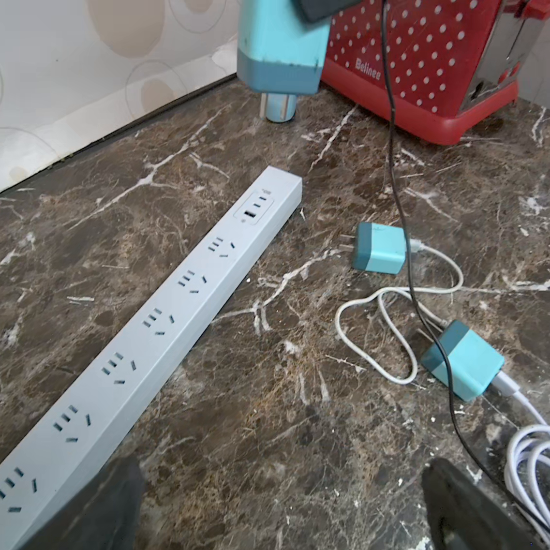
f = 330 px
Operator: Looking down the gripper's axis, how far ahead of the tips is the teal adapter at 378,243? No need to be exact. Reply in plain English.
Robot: Ignoring sideways offset, the teal adapter at 378,243 is ahead of the fingertips along the gripper's pointing direction by 23 cm.
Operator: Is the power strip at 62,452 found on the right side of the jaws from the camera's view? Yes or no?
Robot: no
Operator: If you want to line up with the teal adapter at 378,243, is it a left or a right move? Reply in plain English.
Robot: In the photo, the teal adapter at 378,243 is found to the right of the gripper.
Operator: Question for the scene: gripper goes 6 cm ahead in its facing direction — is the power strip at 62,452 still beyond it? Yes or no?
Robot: yes
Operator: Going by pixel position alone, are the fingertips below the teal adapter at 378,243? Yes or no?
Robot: Yes.
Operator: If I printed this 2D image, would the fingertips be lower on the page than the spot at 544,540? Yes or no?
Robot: No.
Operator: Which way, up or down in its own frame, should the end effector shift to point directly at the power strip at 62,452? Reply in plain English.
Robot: In the gripper's frame, pointing straight at the power strip at 62,452 requires the gripper to move down.
